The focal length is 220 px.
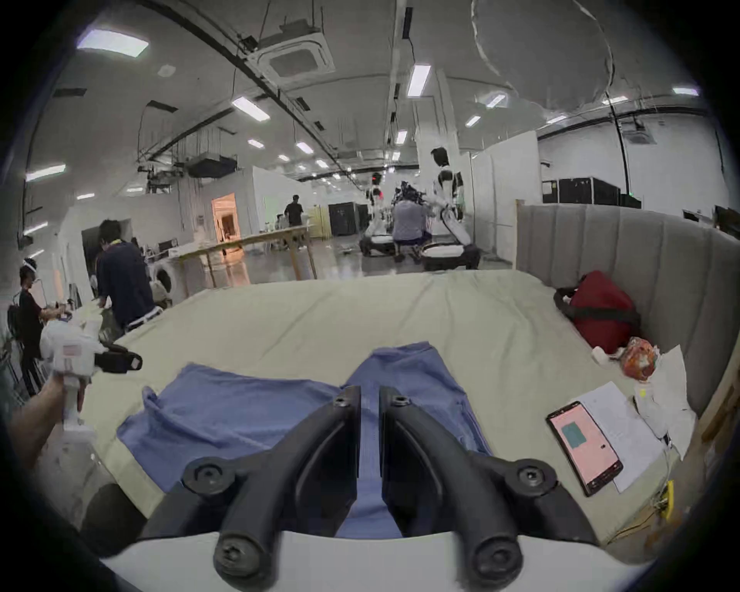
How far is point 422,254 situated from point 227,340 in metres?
2.307

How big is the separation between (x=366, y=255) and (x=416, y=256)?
101.2 cm

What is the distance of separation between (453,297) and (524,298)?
266 millimetres

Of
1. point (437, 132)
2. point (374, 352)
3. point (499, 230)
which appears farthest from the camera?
point (437, 132)

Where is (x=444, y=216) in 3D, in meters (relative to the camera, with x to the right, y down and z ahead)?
(0.869, -0.936, 2.356)

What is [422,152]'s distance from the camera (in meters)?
4.852

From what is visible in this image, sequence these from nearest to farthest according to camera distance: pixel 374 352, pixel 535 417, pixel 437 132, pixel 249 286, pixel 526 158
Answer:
pixel 535 417, pixel 374 352, pixel 249 286, pixel 526 158, pixel 437 132

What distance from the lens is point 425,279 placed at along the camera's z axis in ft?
3.189

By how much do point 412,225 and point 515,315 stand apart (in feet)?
8.649

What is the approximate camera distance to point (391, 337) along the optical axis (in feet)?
1.769

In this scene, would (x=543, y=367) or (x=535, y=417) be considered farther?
(x=543, y=367)

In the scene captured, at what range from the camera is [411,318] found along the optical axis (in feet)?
2.060

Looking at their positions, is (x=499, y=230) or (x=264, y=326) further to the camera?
(x=499, y=230)

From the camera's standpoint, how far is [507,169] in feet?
7.378

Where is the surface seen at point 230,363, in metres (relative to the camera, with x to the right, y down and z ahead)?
(-0.355, 0.170, 0.466)

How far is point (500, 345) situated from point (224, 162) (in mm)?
8009

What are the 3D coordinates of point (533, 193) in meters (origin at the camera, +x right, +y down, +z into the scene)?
(1.898, -1.197, 1.898)

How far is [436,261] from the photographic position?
239.4 centimetres

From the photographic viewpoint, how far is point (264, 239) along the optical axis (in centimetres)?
183.4

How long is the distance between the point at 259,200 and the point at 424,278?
716.3 centimetres

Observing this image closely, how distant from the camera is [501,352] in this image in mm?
417

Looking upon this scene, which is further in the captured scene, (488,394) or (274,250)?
(274,250)

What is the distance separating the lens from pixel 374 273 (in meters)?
2.911
